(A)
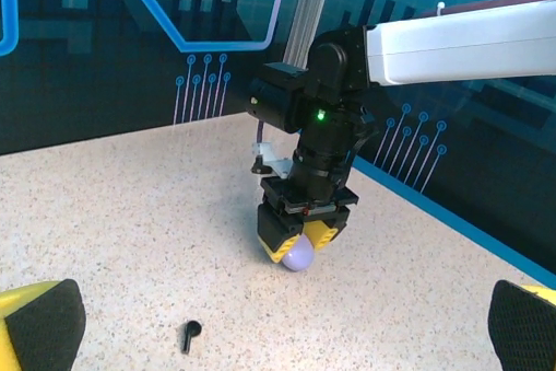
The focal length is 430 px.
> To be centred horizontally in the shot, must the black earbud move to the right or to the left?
Right
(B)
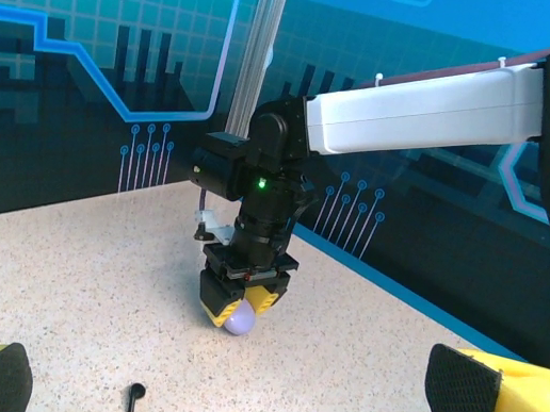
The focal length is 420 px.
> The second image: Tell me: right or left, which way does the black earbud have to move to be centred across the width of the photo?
Right
